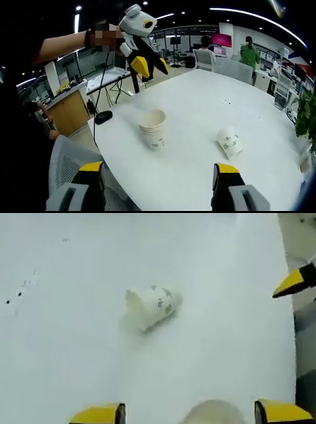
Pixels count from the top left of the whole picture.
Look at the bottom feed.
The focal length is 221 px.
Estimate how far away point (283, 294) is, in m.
0.266
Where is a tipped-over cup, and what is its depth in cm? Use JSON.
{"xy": [152, 306], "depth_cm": 35.0}
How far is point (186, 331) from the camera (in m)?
0.397
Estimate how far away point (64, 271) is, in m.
0.438
